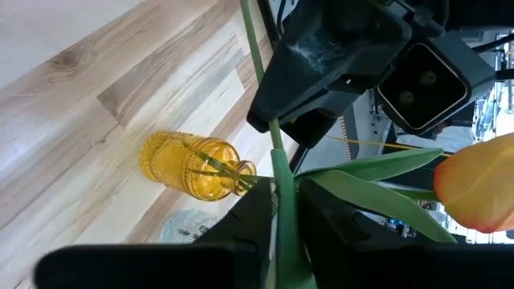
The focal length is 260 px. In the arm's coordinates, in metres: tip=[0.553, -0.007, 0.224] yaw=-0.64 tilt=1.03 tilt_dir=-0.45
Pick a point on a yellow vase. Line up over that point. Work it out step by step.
Yellow vase: at (177, 156)
Spot straight below the gripper: (55, 141)
Error right in the picture ≈ 0.076 m
Error up in the picture ≈ -0.020 m
Picture right, in the arm's axes = (cos(yaw), sin(yaw)) = (cos(-0.64), sin(-0.64)) = (0.802, -0.597)
Picture up, in the arm's axes = (-sin(yaw), cos(yaw)) = (0.597, 0.802)
Move = error right × picture right + error up × picture up = 0.076 × (0.802, -0.597) + (-0.020) × (0.597, 0.802) = (0.049, -0.061) m
New position = tip + move = (0.553, -0.007) + (0.049, -0.061) = (0.602, -0.068) m
Length of the move = √(0.049² + (-0.061)²) = 0.078 m
Already lined up (within 0.02 m)? 0.078 ≥ 0.02, so no
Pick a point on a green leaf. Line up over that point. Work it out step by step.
Green leaf: at (359, 192)
Spot straight below the gripper: (55, 141)
Error right in the picture ≈ 0.047 m
Error up in the picture ≈ -0.013 m
Picture right, in the arm's axes = (cos(yaw), sin(yaw)) = (cos(-0.64), sin(-0.64)) = (0.802, -0.597)
Picture up, in the arm's axes = (-sin(yaw), cos(yaw)) = (0.597, 0.802)
Move = error right × picture right + error up × picture up = 0.047 × (0.802, -0.597) + (-0.013) × (0.597, 0.802) = (0.030, -0.038) m
New position = tip + move = (0.553, -0.007) + (0.030, -0.038) = (0.583, -0.045) m
Length of the move = √(0.030² + (-0.038)²) = 0.048 m
Already lined up (within 0.02 m)? 0.048 ≥ 0.02, so no
